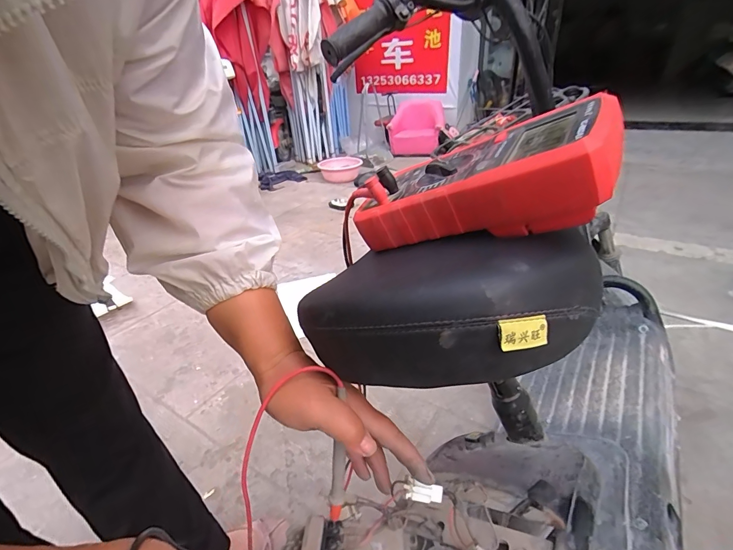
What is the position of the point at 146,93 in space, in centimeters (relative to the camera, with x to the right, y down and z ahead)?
(-14.3, -11.7, 24.5)

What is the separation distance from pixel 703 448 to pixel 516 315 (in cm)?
110.8

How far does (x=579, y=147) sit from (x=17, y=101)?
0.27 m

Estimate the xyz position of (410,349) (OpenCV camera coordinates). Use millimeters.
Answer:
(25, 42, 211)

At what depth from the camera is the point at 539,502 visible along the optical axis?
12.90 inches

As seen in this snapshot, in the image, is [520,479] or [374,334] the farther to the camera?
[520,479]

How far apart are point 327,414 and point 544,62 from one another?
691mm

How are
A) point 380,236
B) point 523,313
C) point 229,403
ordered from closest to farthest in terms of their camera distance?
point 523,313, point 380,236, point 229,403

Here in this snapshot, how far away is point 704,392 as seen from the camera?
3.498 ft

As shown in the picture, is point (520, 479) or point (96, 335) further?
point (96, 335)

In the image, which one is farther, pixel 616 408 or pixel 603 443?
pixel 616 408

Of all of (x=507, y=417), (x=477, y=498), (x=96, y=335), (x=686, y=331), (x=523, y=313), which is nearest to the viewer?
(x=523, y=313)

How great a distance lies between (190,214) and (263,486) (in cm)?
79.7

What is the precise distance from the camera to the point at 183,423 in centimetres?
103.7

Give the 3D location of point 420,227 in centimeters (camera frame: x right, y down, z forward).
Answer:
(4.0, -3.5, 28.1)

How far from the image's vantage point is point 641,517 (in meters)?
0.45

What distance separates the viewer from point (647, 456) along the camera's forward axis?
1.732ft

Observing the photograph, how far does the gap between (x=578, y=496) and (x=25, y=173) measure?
45.4 cm

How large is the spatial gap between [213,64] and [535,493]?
1.499 ft

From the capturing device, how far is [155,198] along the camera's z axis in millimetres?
290

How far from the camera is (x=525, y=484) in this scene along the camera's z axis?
1.153ft

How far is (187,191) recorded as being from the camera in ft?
0.96

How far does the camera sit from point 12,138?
177 millimetres
